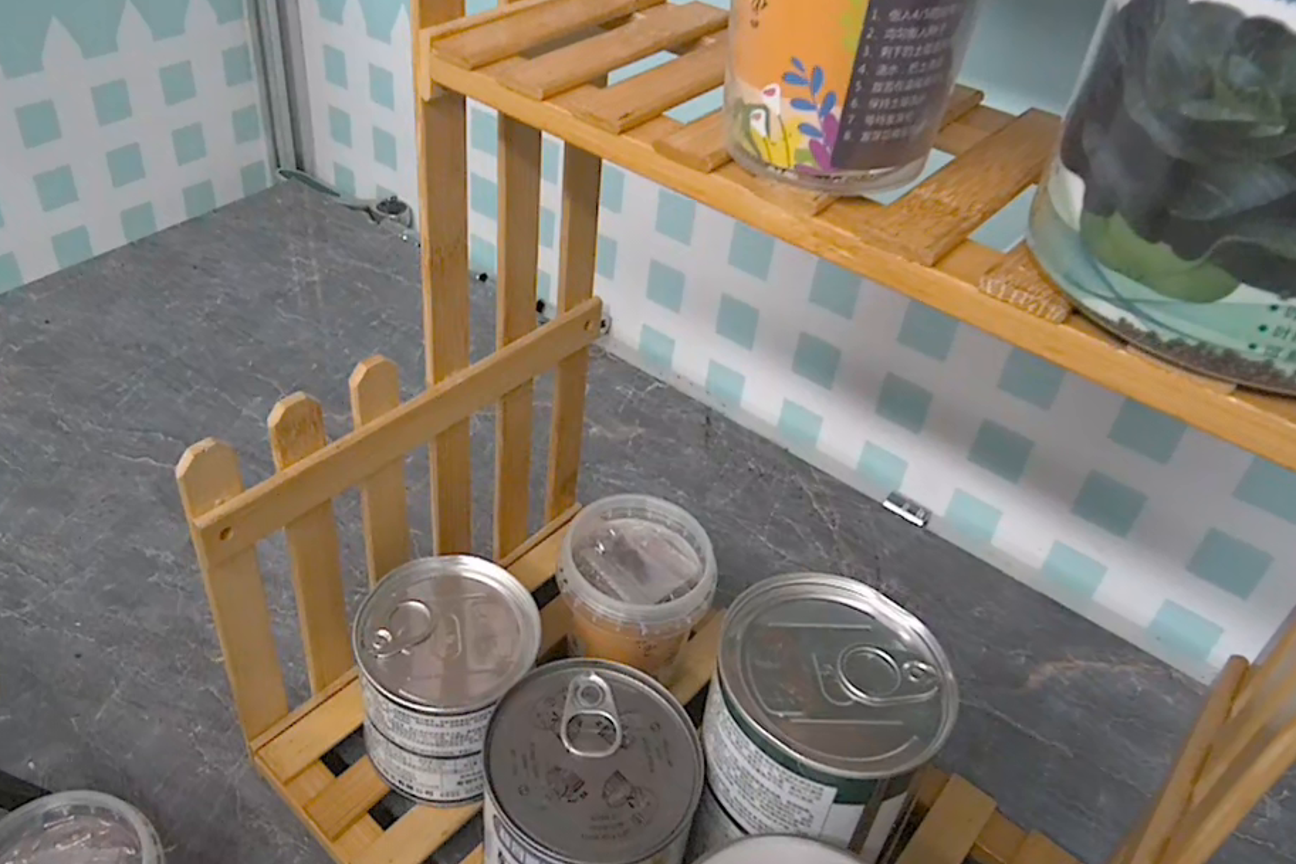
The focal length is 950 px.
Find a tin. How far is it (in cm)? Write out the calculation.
Position in the image: (594, 752)
Endpoints: (485, 824), (690, 827)
Apparent size = √((690 − 485)² + (827 − 824)²) = 205 px
Actual size ≈ 6.8 cm
Distance = focal length × actual size ÷ apparent size = 950 × 6.8 ÷ 205 = 31.5 cm
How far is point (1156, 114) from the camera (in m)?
0.175
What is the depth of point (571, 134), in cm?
28.6
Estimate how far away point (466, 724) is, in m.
0.369
